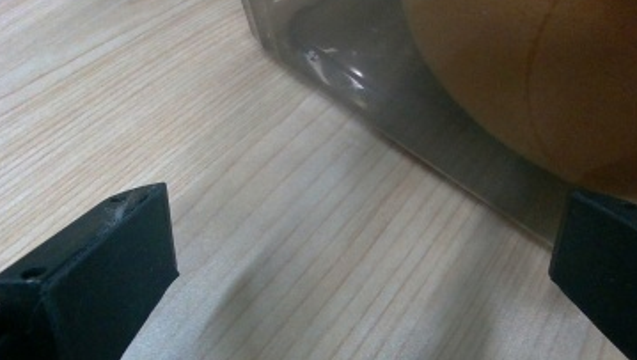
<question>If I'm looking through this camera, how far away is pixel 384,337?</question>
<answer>It's about 11 cm away.</answer>
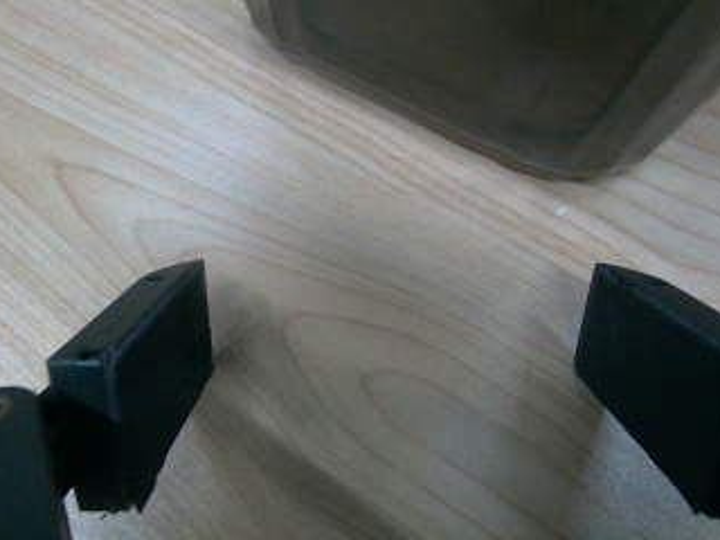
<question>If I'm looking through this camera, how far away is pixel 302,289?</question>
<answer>It's about 11 cm away.</answer>
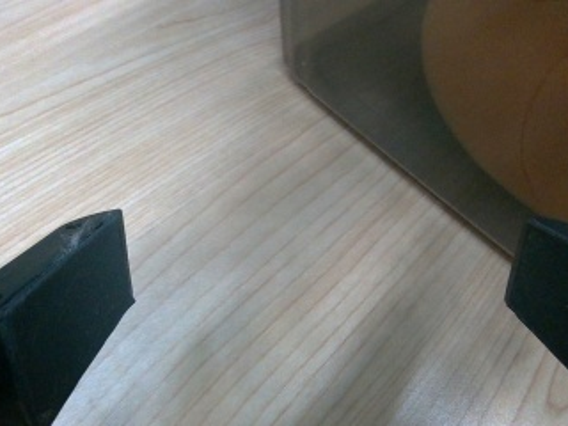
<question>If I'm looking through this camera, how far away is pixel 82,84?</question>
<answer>It's about 17 cm away.</answer>
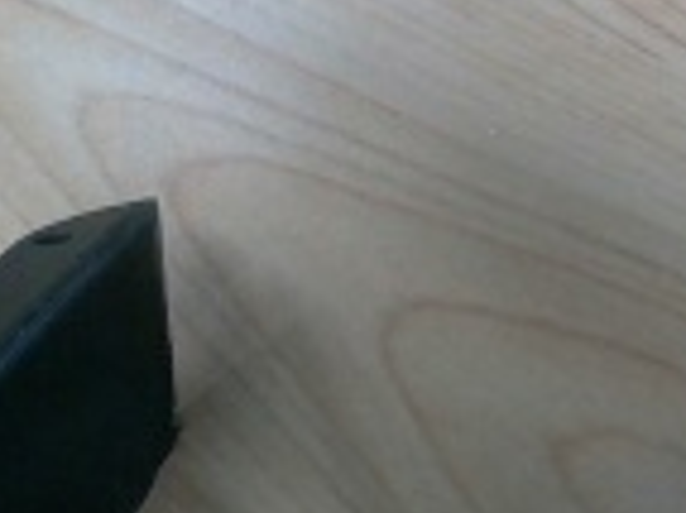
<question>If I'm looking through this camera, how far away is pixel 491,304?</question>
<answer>It's about 11 cm away.</answer>
